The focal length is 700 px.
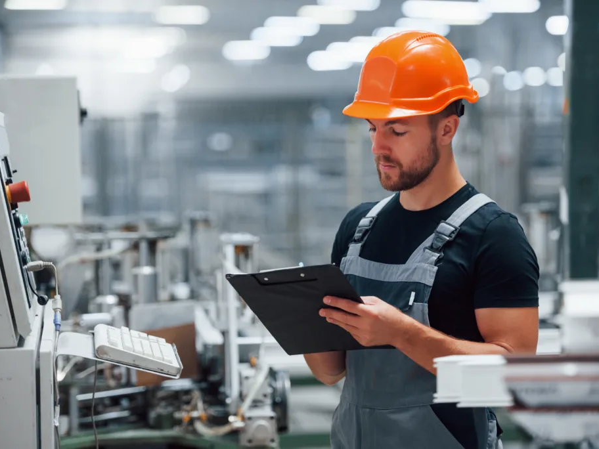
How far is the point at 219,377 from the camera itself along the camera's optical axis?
3.92m

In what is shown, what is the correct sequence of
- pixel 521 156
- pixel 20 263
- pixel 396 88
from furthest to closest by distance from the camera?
pixel 521 156 > pixel 396 88 > pixel 20 263

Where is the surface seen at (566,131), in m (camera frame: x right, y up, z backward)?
(1.26, 0.44, -3.30)

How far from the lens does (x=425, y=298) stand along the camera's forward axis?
138 cm

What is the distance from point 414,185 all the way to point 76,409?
2665 millimetres

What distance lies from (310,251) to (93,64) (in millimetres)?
2622

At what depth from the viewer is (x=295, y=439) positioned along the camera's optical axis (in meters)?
3.75

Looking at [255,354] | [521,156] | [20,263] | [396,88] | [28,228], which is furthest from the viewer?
[521,156]

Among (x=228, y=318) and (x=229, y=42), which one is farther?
(x=229, y=42)

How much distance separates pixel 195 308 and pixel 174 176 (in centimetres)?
288

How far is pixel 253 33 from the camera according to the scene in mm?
6427

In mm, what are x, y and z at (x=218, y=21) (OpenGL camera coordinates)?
(-736, 1839, -6391)

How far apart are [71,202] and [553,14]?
5.30m

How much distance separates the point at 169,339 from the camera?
11.3ft

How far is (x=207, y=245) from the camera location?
577 cm

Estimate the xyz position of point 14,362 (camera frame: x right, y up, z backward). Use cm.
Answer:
(-47, -23, -117)

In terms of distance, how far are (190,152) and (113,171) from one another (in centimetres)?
73

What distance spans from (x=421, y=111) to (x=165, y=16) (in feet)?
17.7

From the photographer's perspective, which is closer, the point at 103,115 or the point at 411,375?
the point at 411,375

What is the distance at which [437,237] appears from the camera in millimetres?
1403

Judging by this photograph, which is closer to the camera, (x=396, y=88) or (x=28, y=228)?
(x=396, y=88)

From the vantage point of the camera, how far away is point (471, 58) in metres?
6.44

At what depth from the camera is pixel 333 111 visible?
6604mm
